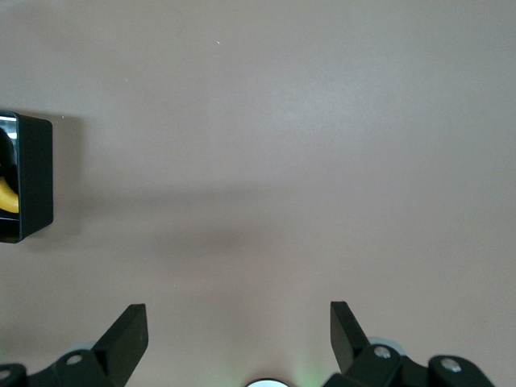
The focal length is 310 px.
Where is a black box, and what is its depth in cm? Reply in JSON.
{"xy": [26, 136], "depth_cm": 55.0}
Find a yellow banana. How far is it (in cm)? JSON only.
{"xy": [10, 203], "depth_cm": 59.4}
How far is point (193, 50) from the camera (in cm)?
60.2
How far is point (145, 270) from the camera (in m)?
0.687
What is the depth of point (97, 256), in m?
0.686
